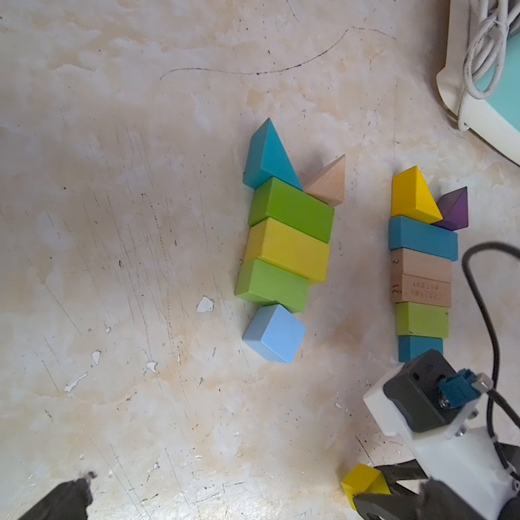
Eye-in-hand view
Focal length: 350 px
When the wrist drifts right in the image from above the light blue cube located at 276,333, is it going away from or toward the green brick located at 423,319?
Toward.
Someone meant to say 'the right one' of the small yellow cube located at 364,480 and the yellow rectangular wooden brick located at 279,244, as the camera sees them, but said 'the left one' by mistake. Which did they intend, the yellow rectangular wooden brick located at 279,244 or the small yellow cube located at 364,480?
The small yellow cube.
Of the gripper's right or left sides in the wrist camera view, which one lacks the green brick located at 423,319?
Left.
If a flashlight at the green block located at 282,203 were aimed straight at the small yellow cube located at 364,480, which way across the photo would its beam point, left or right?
Right.
